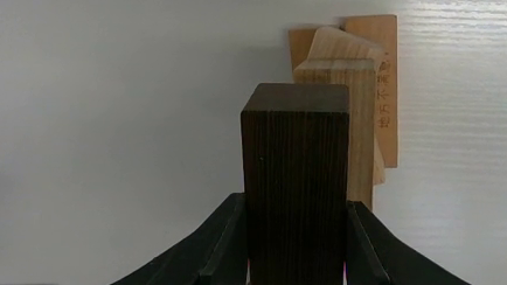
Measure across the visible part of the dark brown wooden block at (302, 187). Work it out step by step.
Actual span ≈ 2.9 cm
Edge pixels: (245, 187), (346, 187)
Span in the image = 346 − 245 = 101 px
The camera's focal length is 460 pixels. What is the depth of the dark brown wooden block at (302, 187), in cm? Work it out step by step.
Distance = focal length × actual span ÷ span in the image = 460 × 2.9 ÷ 101 = 13.2 cm
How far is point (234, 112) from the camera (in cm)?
25.1
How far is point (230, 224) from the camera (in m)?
0.113
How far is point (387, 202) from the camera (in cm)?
25.3
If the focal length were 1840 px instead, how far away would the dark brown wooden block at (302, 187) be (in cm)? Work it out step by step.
Distance = focal length × actual span ÷ span in the image = 1840 × 2.9 ÷ 101 = 52.8 cm
